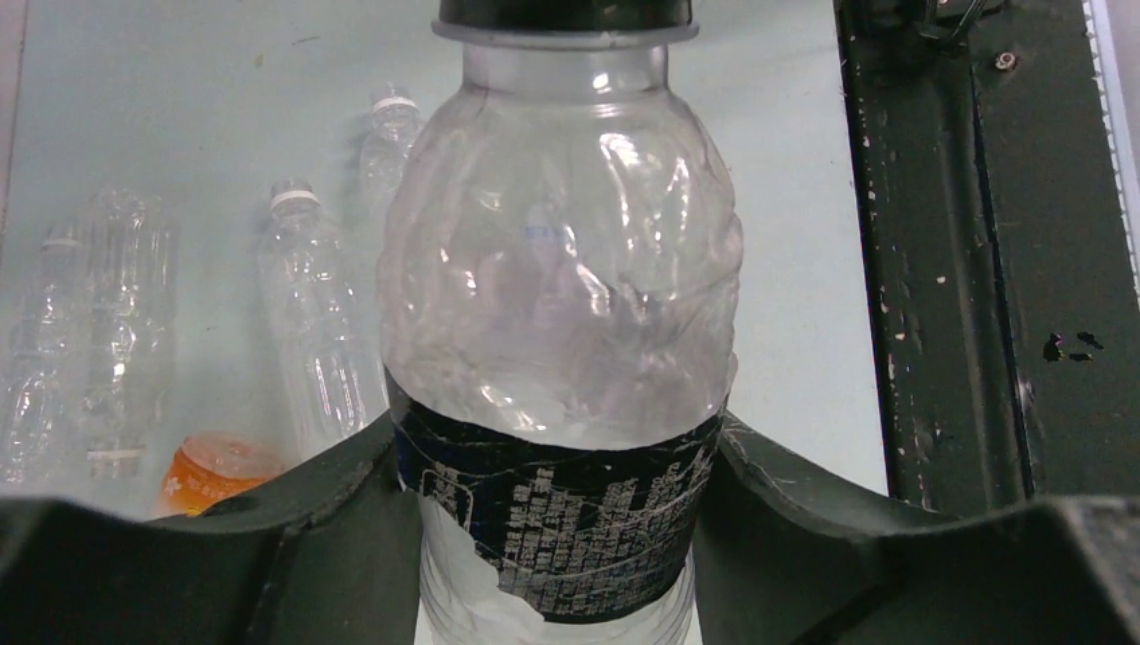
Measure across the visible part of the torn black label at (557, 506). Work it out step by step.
Physical span ≈ 4.4 cm
Endpoints: (418, 492), (694, 521)
Span in the image = √((694 − 418)² + (521 − 492)²) = 278 px
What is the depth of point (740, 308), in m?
0.35
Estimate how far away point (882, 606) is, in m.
0.05
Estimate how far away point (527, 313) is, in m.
0.07
